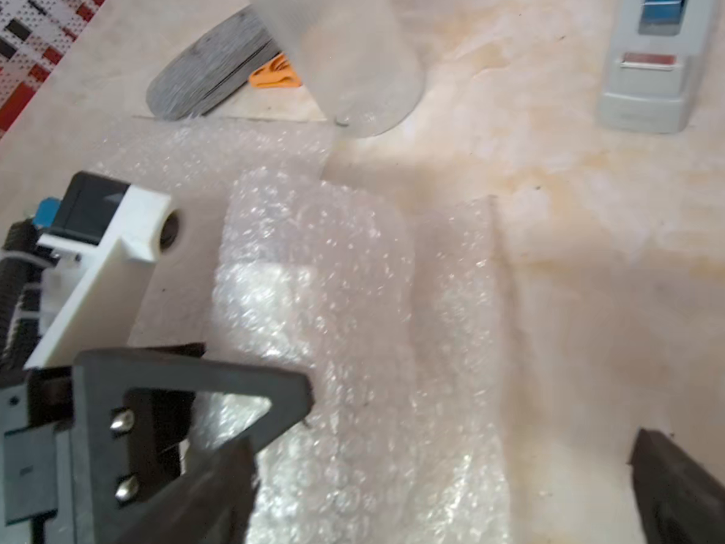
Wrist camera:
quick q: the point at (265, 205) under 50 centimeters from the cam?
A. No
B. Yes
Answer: B.
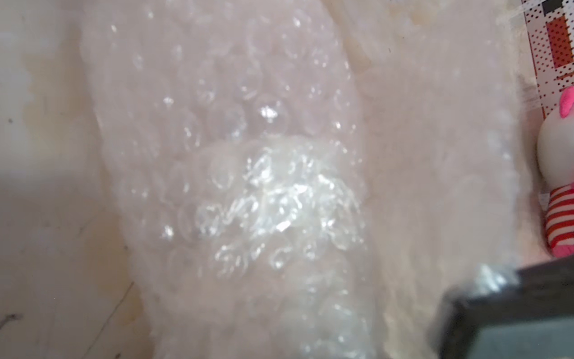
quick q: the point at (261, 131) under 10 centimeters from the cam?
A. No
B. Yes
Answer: B.
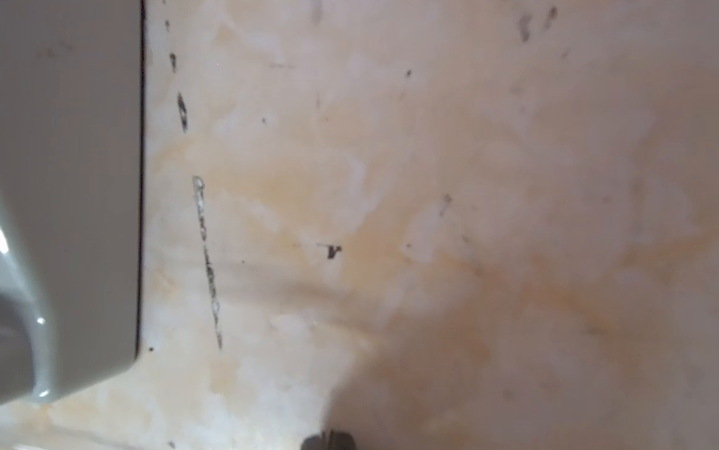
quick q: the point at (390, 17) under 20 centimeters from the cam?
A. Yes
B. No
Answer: A.
